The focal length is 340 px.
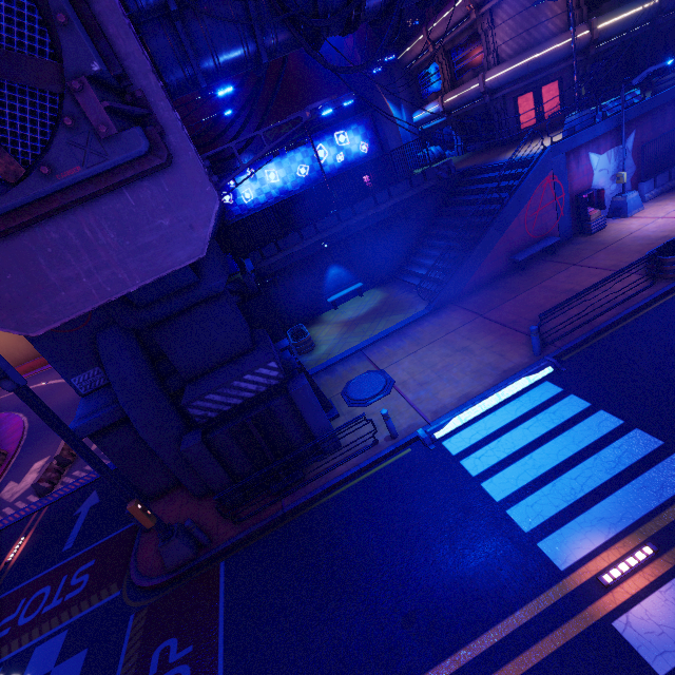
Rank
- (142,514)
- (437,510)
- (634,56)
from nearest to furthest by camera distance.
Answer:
(437,510) → (142,514) → (634,56)

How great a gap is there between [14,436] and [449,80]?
42.8m

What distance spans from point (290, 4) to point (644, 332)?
13.0m

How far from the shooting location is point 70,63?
4.04m

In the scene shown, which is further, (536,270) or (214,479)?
(536,270)

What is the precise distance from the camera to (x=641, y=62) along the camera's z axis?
2191cm

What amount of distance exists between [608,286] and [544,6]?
1866cm

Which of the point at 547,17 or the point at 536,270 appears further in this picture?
the point at 547,17

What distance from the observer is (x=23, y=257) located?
208 inches

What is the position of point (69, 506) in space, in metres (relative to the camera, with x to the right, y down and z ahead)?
(-11.56, 7.29, 14.53)

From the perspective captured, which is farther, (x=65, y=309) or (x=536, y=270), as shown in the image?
(x=536, y=270)

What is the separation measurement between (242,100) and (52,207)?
22.9m

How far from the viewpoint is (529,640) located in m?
5.68

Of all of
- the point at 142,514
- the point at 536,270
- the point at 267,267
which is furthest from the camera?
the point at 267,267

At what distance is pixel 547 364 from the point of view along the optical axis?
10.6 meters

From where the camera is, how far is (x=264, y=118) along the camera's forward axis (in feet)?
37.8

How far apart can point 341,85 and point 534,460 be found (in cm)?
2654

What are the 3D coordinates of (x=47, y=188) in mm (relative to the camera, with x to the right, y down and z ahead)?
(-3740, -1928, 4359)

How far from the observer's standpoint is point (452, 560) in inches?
281

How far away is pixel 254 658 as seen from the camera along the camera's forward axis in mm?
7012

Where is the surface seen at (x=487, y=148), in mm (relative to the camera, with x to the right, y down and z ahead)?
(11620, -14637, 26094)

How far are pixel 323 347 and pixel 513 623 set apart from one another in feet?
42.5

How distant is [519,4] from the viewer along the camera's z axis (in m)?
19.9
